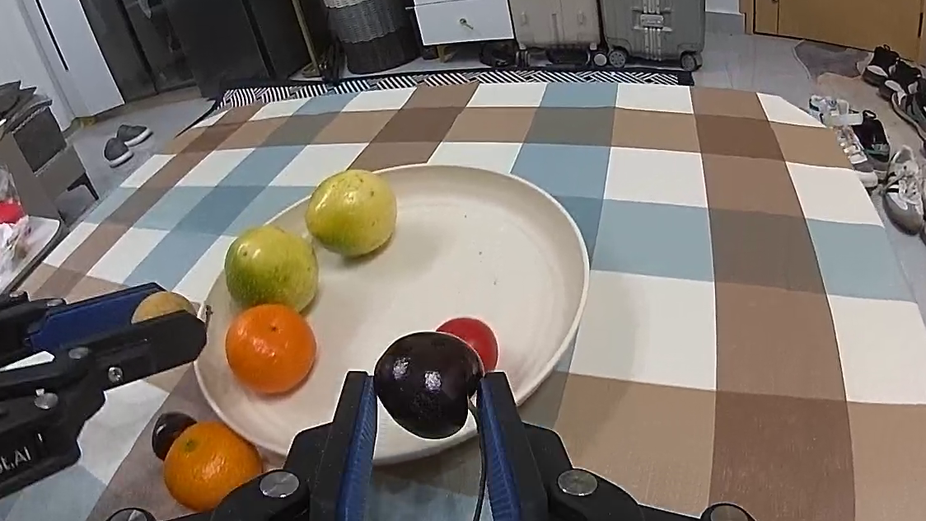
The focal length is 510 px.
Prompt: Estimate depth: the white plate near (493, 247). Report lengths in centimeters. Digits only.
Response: 27.2

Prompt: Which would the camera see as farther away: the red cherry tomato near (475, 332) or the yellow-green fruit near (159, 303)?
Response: red cherry tomato

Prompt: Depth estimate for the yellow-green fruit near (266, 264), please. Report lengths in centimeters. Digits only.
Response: 23.2

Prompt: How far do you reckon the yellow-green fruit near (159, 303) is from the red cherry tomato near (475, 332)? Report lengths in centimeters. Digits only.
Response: 12.2

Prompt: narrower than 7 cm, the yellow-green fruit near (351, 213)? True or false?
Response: true

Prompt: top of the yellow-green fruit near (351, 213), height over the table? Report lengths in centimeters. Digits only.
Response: 5.1

